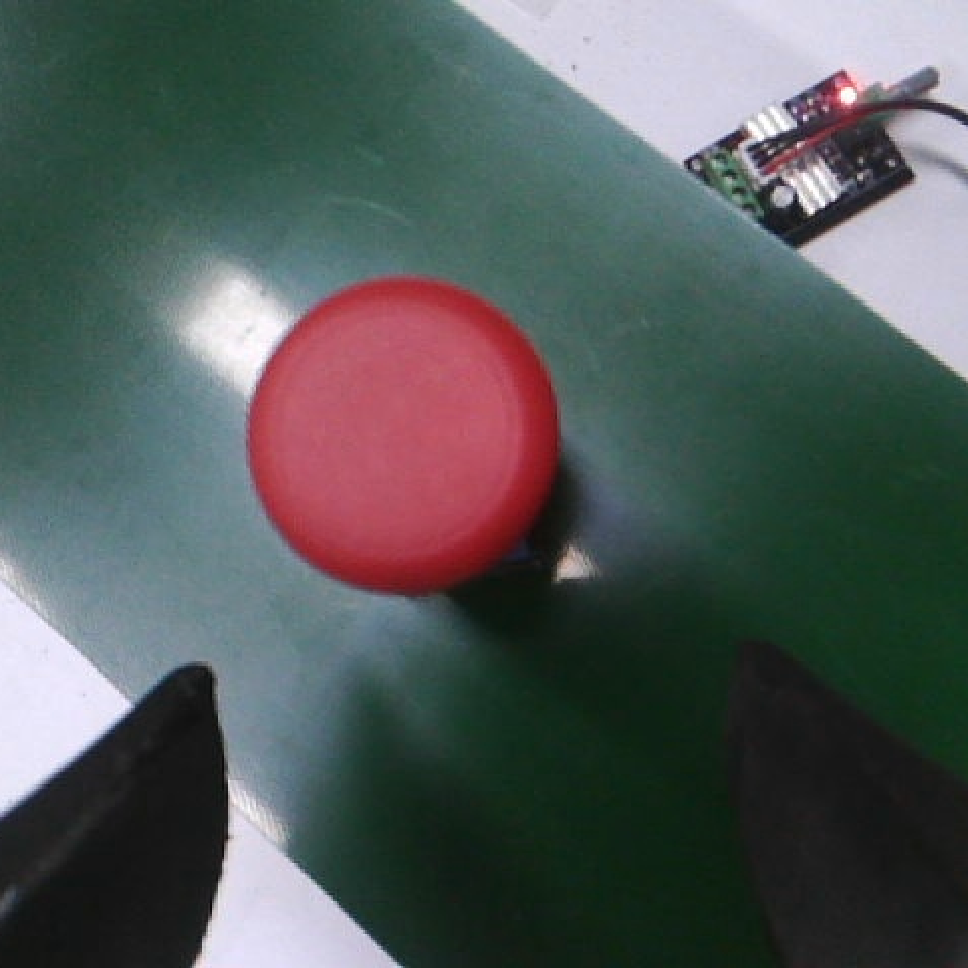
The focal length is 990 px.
**how far up or down should you move the gripper, in its own frame, to line up on the red cap located at [404, 432]? [inches] Leave out the unit. Use signs: + is down.**
-1.3

**how far up or down should you move the gripper, in its own frame, to line up on the small circuit board located at [803, 164]? [inches] Leave out the unit. Count down as positive.**
-2.1

**Which way is the red cap located at [404, 432] from the gripper, left or right?**
left

